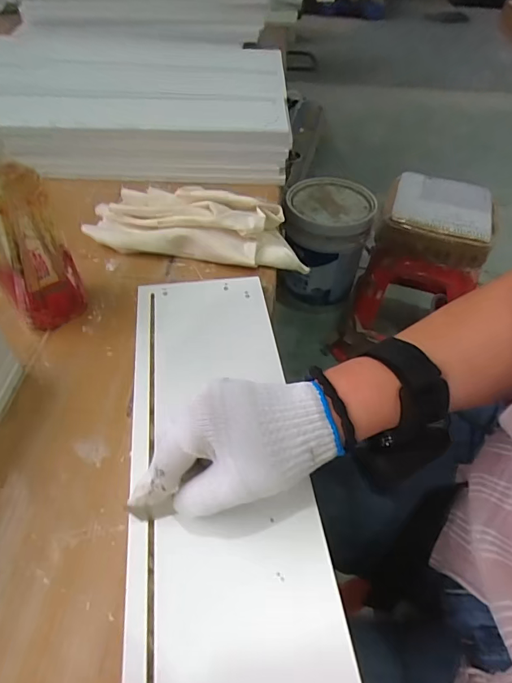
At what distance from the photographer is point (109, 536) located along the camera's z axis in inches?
11.89

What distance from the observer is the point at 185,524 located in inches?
11.65

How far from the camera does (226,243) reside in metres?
0.509

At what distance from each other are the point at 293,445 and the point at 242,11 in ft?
3.839

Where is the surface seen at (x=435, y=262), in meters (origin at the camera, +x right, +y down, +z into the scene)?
(0.502, -0.221, 1.224)

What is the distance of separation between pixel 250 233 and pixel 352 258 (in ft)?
3.721

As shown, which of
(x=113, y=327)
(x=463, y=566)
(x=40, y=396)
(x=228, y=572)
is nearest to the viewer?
(x=228, y=572)

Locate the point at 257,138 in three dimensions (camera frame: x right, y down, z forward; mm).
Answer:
(2, -281, 608)

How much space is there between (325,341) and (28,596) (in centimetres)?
133.6

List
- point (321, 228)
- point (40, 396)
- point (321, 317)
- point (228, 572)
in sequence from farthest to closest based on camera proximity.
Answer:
1. point (321, 317)
2. point (321, 228)
3. point (40, 396)
4. point (228, 572)

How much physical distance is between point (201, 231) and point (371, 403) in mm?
327

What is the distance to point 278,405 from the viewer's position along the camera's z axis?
0.266 m

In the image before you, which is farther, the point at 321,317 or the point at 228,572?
the point at 321,317

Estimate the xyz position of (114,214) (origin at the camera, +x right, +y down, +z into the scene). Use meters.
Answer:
(-0.174, -0.157, 0.540)

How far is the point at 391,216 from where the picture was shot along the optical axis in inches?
47.29

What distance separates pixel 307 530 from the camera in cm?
29.6

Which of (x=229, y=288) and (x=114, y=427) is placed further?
(x=229, y=288)

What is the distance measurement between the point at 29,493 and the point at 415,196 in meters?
1.257

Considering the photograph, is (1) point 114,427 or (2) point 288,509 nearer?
(2) point 288,509

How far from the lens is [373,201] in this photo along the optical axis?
158.1 centimetres

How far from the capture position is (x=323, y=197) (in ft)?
5.189

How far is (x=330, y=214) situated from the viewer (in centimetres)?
153.1

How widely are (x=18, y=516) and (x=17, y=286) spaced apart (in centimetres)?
19.8
